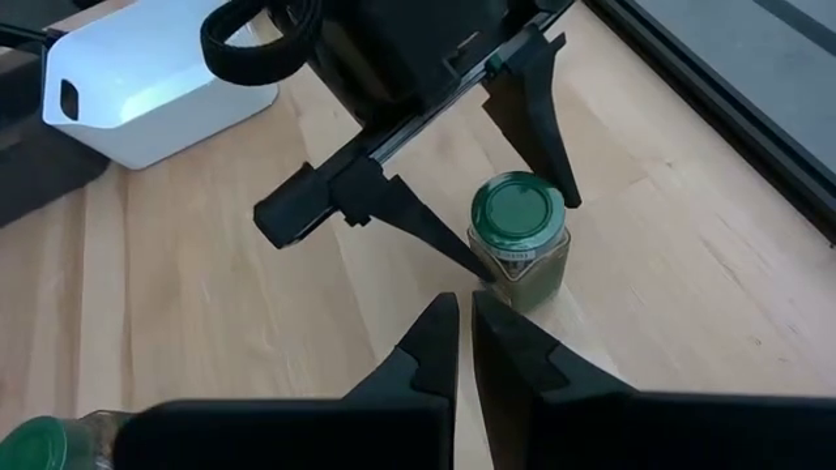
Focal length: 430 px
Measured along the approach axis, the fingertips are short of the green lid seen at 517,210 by 9.7 centimeters.
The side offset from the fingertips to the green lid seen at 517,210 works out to 3.6 centimeters to the right.
